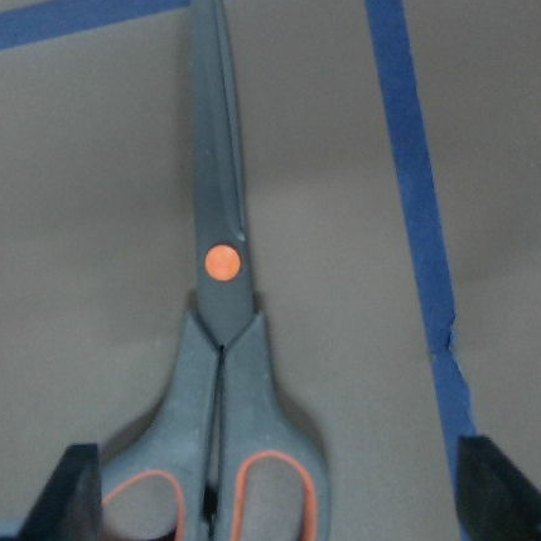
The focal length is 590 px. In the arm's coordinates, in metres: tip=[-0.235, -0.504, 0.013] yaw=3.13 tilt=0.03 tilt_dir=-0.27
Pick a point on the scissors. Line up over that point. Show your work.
Scissors: at (221, 377)
Spot straight below the gripper: (272, 430)
Error right in the image: about -0.015 m
Error up in the image: about 0.017 m
Image right, in the arm's axes = (cos(yaw), sin(yaw)) = (cos(3.13), sin(3.13)) = (-1.000, 0.012)
Image up, in the arm's axes = (-sin(yaw), cos(yaw)) = (-0.012, -1.000)
Move = error right * image right + error up * image up = -0.015 * (-1.000, 0.012) + 0.017 * (-0.012, -1.000) = (0.015, -0.017) m
Goal = tip + move = (-0.235, -0.504) + (0.015, -0.017) = (-0.220, -0.521) m
Distance to move = sqrt(0.015^2 + (-0.017)^2) = 0.023 m
Already lined up (within 0.02 m)? 0.023 >= 0.02, so no
